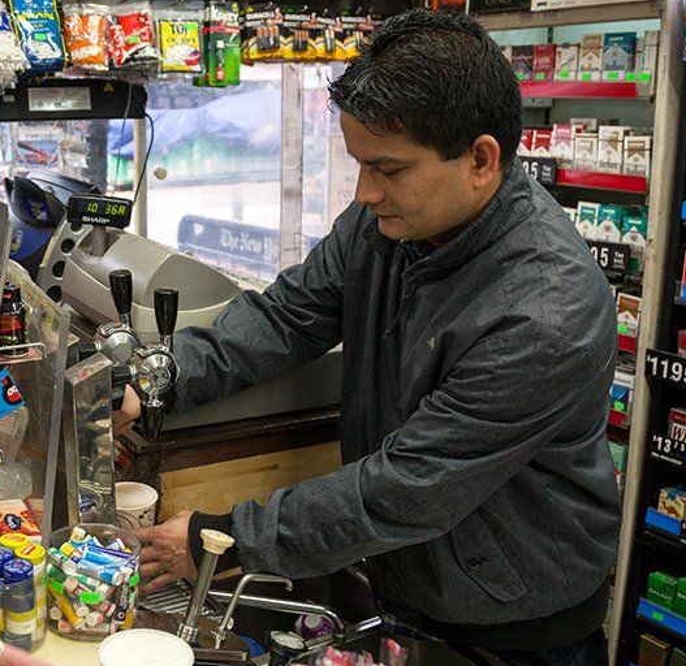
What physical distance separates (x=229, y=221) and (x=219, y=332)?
108 inches

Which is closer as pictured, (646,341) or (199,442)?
(199,442)

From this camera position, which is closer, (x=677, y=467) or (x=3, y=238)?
(x=3, y=238)

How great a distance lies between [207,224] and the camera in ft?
16.2

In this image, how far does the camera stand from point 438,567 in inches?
77.5

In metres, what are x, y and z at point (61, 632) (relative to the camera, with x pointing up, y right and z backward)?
(-0.50, -0.47, -1.75)

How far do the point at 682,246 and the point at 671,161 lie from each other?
278 mm

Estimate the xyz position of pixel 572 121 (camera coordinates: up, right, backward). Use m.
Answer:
(0.75, 0.81, -3.80)

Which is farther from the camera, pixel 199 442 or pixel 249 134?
pixel 249 134

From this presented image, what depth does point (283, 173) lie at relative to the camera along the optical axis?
489 centimetres

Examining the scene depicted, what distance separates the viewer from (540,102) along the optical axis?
407cm

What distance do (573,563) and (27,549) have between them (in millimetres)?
1010

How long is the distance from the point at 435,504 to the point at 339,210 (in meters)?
3.29

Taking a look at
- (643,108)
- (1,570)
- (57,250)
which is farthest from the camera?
(643,108)

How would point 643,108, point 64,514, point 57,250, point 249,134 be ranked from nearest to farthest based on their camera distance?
point 64,514, point 57,250, point 643,108, point 249,134

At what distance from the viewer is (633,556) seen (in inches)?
144

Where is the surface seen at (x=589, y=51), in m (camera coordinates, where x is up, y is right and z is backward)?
(0.95, 0.83, -3.63)

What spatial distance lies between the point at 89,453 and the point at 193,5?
233cm

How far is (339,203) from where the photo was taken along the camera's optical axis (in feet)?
16.3

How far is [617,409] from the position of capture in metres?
3.57

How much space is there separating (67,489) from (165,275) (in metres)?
0.92

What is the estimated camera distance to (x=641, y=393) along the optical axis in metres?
3.51

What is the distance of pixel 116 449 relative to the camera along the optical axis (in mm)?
2424
